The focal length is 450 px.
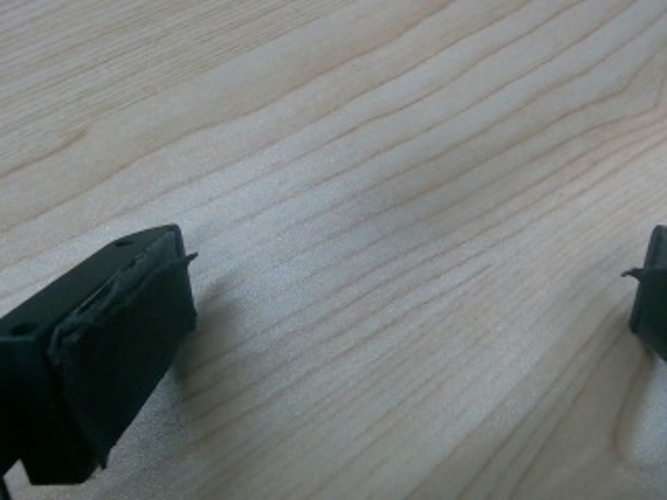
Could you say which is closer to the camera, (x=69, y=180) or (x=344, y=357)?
(x=344, y=357)

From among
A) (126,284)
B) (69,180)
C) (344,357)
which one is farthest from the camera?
(69,180)

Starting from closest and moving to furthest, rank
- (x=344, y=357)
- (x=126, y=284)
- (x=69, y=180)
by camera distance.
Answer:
(x=126, y=284) → (x=344, y=357) → (x=69, y=180)

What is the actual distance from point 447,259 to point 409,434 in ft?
0.128

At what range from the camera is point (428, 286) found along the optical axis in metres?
0.101

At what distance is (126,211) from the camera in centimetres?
11.4

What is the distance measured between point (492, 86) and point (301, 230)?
0.215 ft

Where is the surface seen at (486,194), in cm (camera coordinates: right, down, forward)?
(3.8, -1.4, 10.8)

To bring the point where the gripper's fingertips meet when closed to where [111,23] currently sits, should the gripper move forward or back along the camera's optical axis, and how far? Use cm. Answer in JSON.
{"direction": "forward", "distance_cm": 2.6}

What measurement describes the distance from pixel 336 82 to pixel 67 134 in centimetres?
7.1

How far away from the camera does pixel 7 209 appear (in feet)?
0.380

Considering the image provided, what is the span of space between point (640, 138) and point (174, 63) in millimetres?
127

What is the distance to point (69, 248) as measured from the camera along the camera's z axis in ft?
0.364

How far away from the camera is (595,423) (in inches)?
3.45

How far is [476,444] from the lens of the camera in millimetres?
88

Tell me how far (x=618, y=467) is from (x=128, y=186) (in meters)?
0.126

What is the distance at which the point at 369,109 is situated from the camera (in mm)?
119

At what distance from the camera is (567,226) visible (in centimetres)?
10.4

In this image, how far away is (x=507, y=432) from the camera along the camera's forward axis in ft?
0.291

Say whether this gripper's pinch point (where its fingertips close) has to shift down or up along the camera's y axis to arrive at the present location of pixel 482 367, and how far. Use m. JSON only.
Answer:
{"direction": "down", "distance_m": 0.023}

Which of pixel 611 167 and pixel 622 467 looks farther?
pixel 611 167

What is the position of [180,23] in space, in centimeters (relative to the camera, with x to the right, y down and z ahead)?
(-4.4, -6.5, 13.4)

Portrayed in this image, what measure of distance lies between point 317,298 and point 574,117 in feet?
0.270

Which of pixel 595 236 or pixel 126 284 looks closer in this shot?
pixel 126 284

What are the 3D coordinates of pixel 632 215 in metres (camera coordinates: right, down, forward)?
(0.073, -0.008, 0.103)

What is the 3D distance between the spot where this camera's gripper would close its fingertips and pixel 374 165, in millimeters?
26

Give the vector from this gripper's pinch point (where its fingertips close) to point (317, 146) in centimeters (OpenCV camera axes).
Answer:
(-2.5, -2.8, 0.6)
